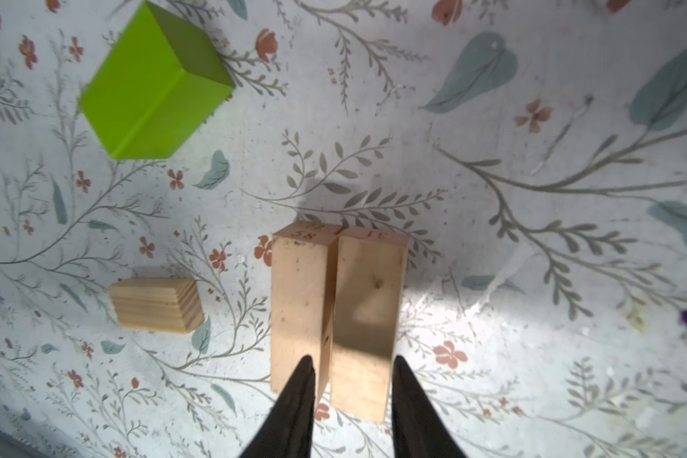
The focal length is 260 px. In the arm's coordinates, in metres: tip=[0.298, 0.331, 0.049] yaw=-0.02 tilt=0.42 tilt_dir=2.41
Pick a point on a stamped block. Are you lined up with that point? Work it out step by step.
Stamped block: pixel (156, 304)
Spot straight below the gripper: (358, 351)
Gap right in the image ≈ -0.132 m
Gap up in the image ≈ -0.008 m, after correcting for the viewing angle (in raw pixels, the point is above the landing spot)
Image right, in the arm's axes = (cos(yaw), sin(yaw)) = (cos(-0.02), sin(-0.02)) = (1.000, -0.020)
Image up, in the arm's axes = (-sin(yaw), cos(yaw)) = (0.020, 1.000)
Move = gap right × image right + gap up × image up = -0.132 × (1.000, -0.020) + (-0.008) × (0.020, 1.000) = (-0.132, -0.005) m
New position = tip + move = (0.298, 0.331) + (-0.132, -0.005) = (0.166, 0.326) m
Length of the move = √((-0.132)² + (-0.005)²) = 0.132 m
Lined up (within 0.02 m)? 0.132 ≥ 0.02, so no
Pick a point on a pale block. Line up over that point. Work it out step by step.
Pale block: pixel (372, 252)
Spot straight below the gripper: (358, 351)
Gap right in the image ≈ 0.005 m
Gap up in the image ≈ 0.041 m
Image right, in the arm's axes = (cos(yaw), sin(yaw)) = (cos(-0.02), sin(-0.02)) = (1.000, -0.020)
Image up, in the arm's axes = (-sin(yaw), cos(yaw)) = (0.020, 1.000)
Move = gap right × image right + gap up × image up = 0.005 × (1.000, -0.020) + 0.041 × (0.020, 1.000) = (0.006, 0.041) m
New position = tip + move = (0.298, 0.331) + (0.006, 0.041) = (0.304, 0.372) m
Length of the move = √(0.006² + 0.041²) = 0.041 m
Lined up to begin with (within 0.02 m)? 0.041 ≥ 0.02, so no
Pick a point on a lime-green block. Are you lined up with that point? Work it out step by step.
Lime-green block: pixel (161, 83)
Spot straight below the gripper: (358, 351)
Gap right in the image ≈ -0.081 m
Gap up in the image ≈ 0.099 m
Image right, in the arm's axes = (cos(yaw), sin(yaw)) = (cos(-0.02), sin(-0.02)) = (1.000, -0.020)
Image up, in the arm's axes = (-sin(yaw), cos(yaw)) = (0.020, 1.000)
Move = gap right × image right + gap up × image up = -0.081 × (1.000, -0.020) + 0.099 × (0.020, 1.000) = (-0.079, 0.101) m
New position = tip + move = (0.298, 0.331) + (-0.079, 0.101) = (0.219, 0.432) m
Length of the move = √((-0.079)² + 0.101²) = 0.128 m
Lined up (within 0.02 m)? 0.128 ≥ 0.02, so no
